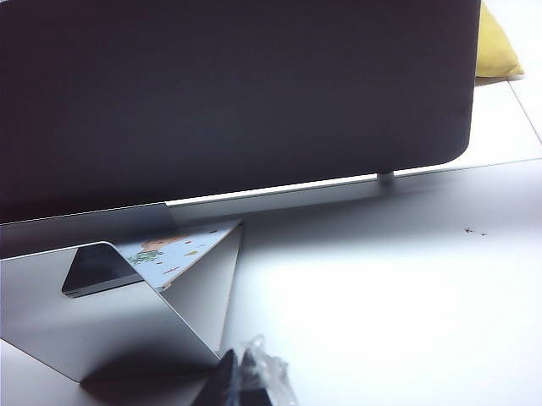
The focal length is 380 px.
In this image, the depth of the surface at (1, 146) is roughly 561 mm.
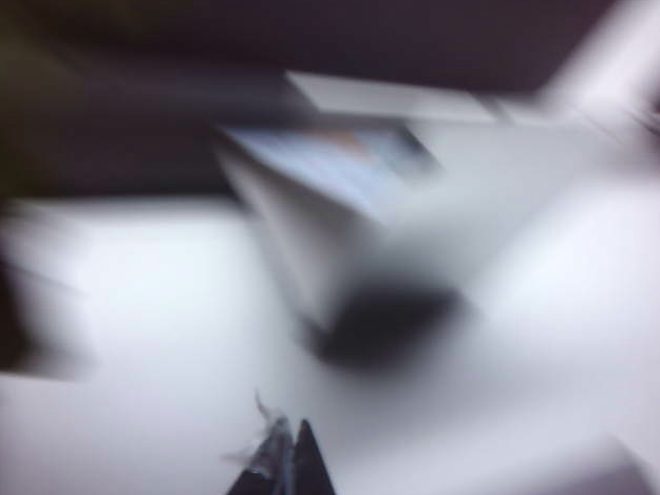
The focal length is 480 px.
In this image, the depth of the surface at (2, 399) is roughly 297 mm.
